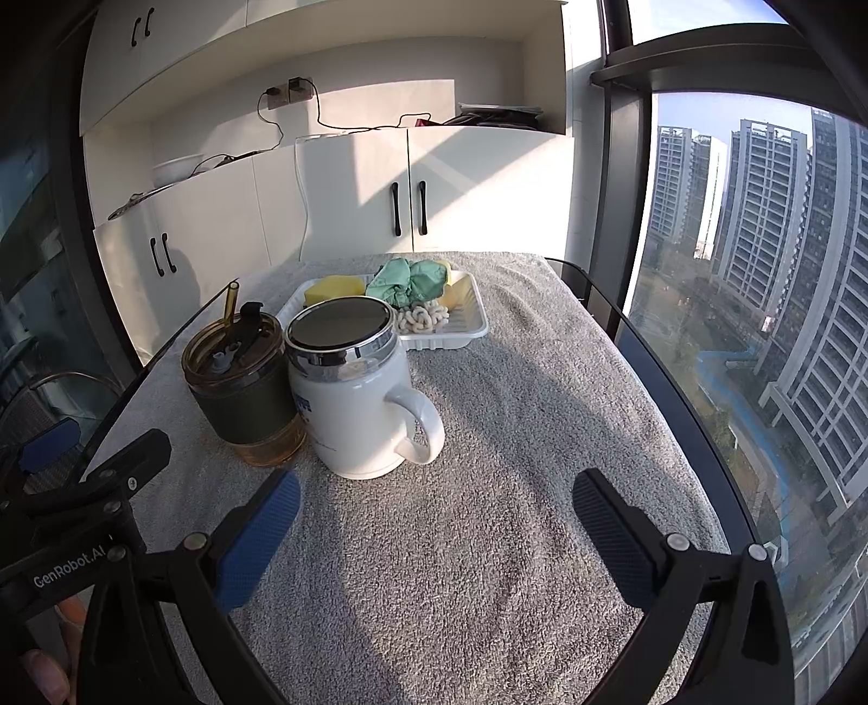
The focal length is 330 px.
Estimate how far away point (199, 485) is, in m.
0.235
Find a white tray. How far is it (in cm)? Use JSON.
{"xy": [468, 321], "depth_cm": 42.5}
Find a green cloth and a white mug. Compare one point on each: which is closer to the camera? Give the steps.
Green cloth: pixel (402, 282), depth: about 37.5 cm
White mug: pixel (357, 400), depth: about 20.3 cm
Compare the depths: 20.3 < 37.5
Answer: white mug
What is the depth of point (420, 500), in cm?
23.7
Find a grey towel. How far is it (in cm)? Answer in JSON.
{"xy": [456, 578], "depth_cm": 18.8}
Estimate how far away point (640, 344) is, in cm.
41.0
